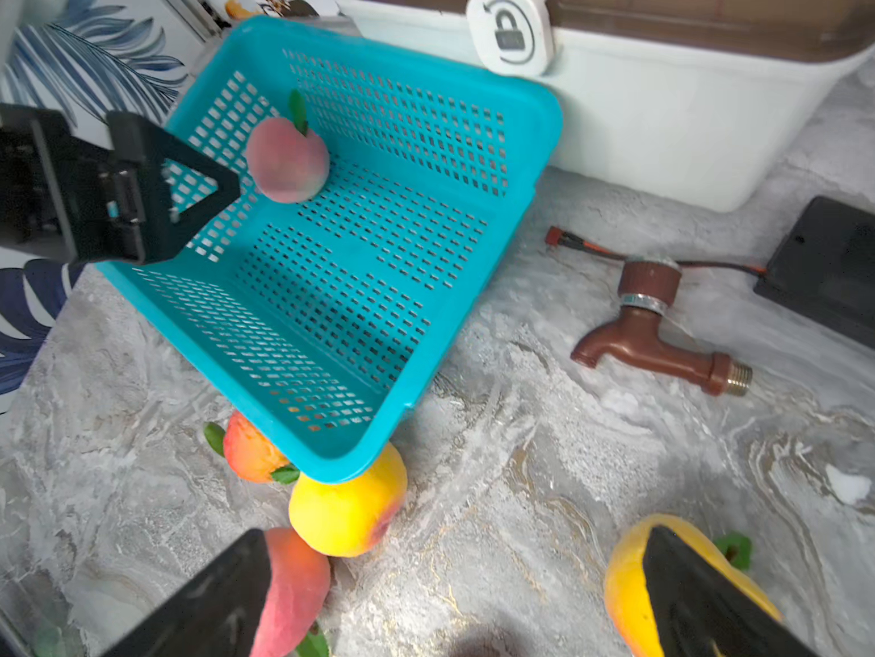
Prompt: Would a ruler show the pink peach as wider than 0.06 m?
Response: Yes

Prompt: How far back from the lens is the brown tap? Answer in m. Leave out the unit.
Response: 0.259

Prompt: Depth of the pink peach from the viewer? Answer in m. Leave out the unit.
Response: 0.371

